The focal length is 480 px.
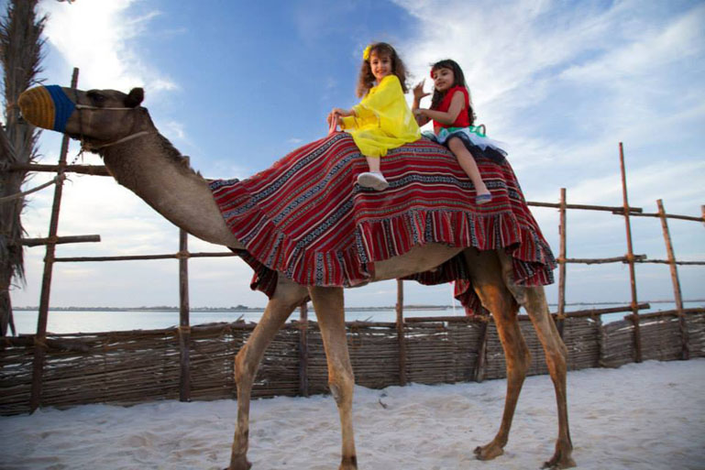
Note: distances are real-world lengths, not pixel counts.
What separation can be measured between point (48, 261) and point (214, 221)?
3.15 meters

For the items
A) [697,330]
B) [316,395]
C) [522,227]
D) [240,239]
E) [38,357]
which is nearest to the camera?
[240,239]

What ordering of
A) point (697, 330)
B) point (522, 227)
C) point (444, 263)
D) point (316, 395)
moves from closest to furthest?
1. point (522, 227)
2. point (444, 263)
3. point (316, 395)
4. point (697, 330)

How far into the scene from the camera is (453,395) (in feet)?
17.3

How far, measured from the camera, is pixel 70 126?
2.23m

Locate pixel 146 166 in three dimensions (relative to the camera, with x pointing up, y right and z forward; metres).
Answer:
(0.35, -1.05, 2.42)

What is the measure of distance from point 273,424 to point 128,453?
1.19 meters

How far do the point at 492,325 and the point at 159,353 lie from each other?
4.34 metres

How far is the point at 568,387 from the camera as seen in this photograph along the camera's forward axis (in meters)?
6.10

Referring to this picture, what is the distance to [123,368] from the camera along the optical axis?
484cm

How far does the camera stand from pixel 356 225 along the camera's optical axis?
8.22 ft

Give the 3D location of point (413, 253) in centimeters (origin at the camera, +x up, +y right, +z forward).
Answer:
(-11, 37, 286)

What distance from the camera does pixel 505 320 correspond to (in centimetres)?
343

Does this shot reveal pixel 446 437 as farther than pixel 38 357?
No

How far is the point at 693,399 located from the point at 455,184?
13.2ft

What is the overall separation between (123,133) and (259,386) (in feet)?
12.0

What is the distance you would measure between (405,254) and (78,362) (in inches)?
147

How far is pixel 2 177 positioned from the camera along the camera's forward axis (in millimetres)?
4738

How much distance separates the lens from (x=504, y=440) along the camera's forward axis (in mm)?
3219

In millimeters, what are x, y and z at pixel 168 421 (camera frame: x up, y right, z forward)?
(-1608, -1584, 4102)

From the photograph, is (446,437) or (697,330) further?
(697,330)

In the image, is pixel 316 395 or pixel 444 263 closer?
pixel 444 263

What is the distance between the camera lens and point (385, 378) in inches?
235
